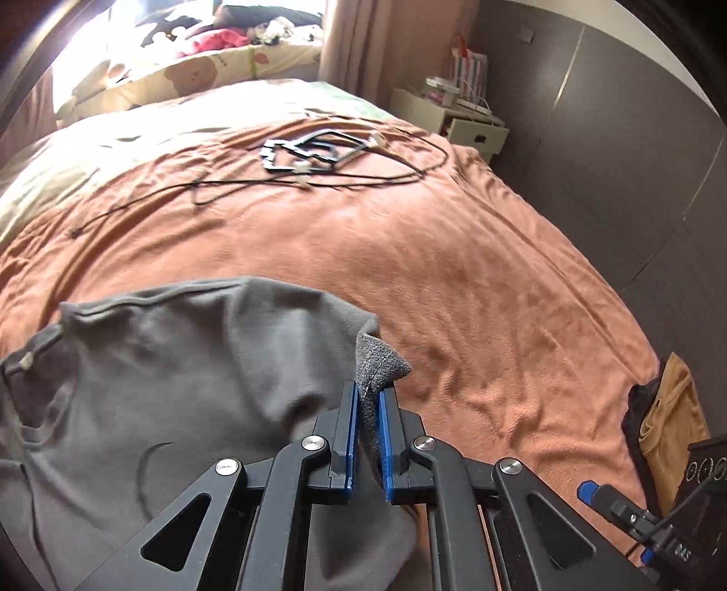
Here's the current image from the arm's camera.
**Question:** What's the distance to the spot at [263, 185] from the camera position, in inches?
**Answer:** Somewhere near 12.1 inches.

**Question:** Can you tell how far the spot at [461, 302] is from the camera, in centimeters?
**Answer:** It's roughly 24.1 centimeters from the lens.

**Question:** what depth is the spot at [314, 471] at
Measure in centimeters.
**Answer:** Somewhere near 6.9 centimeters.

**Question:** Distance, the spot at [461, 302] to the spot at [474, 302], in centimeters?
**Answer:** Straight line: 1.3 centimeters.

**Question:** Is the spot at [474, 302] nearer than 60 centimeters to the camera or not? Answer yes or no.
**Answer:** Yes.

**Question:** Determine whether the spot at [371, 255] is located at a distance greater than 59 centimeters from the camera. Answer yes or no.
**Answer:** No.

